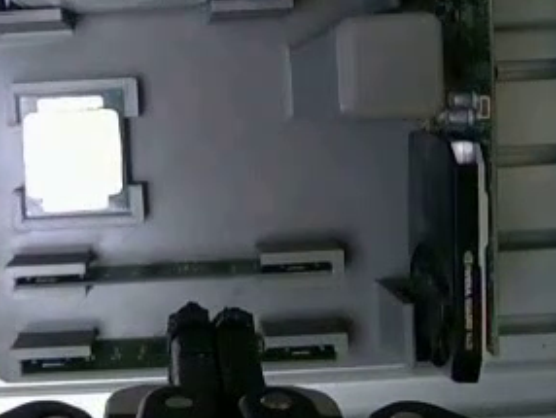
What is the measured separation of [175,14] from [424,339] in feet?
0.57

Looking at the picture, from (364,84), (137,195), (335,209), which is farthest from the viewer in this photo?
(335,209)

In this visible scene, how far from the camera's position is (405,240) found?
14.22 inches

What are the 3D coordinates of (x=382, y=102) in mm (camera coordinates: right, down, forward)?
(28, -30, 216)

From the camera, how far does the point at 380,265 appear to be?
0.36 metres

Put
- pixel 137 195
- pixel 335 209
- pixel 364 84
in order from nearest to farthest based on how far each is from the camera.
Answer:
1. pixel 364 84
2. pixel 137 195
3. pixel 335 209

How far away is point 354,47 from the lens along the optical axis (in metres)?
0.21

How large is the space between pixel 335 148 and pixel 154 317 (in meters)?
0.11

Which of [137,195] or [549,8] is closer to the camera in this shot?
[137,195]

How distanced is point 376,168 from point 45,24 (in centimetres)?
16.0

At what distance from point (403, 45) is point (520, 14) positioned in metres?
0.17

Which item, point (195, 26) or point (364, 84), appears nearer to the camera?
point (364, 84)

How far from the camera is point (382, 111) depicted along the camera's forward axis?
217mm

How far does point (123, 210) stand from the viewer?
0.33m

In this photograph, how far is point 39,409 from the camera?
0.347 feet

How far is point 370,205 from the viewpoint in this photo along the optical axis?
35.8 cm

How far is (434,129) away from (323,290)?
91mm

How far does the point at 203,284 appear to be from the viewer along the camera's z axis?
1.153 ft

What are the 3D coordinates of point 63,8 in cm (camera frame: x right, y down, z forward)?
(-8.8, -8.2, 30.0)

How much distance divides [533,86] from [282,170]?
12.1 cm

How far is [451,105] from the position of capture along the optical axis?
0.30 m

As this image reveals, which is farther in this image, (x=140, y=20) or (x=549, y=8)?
(x=549, y=8)

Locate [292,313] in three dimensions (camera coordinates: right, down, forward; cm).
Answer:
(0.5, 4.7, 35.9)
